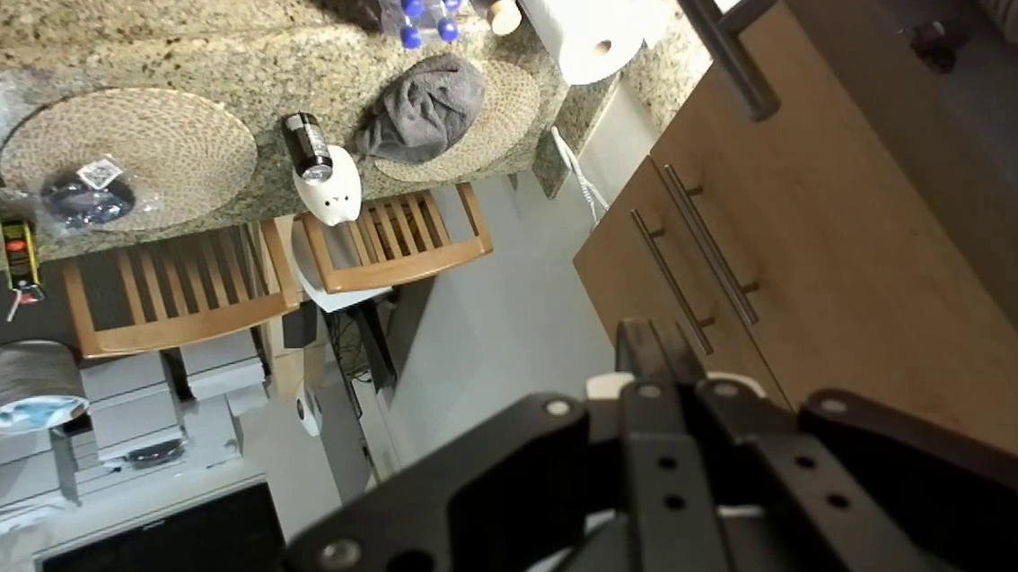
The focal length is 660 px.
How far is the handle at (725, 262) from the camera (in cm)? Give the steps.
Physical size ≈ 19.9 cm
Opposite edges: (667, 165), (759, 318)
Size in pixels = √((759 − 667)² + (318 − 165)²) = 179 px
Distance from the camera = focal length × physical size / size in pixels = 660 × 19.9 / 179 = 73.4 cm
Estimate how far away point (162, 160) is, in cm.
112.5
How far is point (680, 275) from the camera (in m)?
0.80
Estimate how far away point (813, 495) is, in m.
0.09
